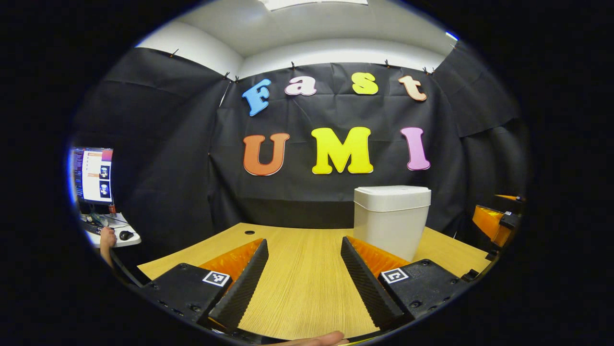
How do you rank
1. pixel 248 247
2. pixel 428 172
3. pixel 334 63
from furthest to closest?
pixel 334 63 > pixel 428 172 > pixel 248 247

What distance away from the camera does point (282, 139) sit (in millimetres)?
884

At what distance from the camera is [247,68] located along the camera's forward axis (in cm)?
97.4

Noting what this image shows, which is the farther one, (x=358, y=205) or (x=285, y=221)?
(x=285, y=221)

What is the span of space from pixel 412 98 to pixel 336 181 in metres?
0.897

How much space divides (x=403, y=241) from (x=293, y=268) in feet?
1.052

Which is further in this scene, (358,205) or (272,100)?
(272,100)

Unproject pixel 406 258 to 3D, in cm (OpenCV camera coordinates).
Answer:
(27.2, 24.6, 28.9)

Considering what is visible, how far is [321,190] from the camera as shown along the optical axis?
810mm

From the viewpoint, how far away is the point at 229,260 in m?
0.094

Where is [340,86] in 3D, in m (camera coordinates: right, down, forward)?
(0.251, -0.714, 0.874)

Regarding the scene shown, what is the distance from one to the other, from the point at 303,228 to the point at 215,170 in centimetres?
70.8

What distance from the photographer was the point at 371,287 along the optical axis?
2.56 inches

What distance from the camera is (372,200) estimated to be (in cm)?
31.3

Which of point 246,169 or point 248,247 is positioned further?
point 246,169

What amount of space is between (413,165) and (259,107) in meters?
1.076

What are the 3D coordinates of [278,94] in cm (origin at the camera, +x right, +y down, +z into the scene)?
(-18.1, -64.6, 91.0)

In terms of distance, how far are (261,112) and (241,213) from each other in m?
0.754

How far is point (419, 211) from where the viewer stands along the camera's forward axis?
0.286 metres

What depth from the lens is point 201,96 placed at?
0.767 m

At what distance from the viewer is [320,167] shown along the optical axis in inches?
32.81

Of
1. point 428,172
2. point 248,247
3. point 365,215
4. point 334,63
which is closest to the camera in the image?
point 248,247

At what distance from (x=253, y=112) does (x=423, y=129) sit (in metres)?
1.131
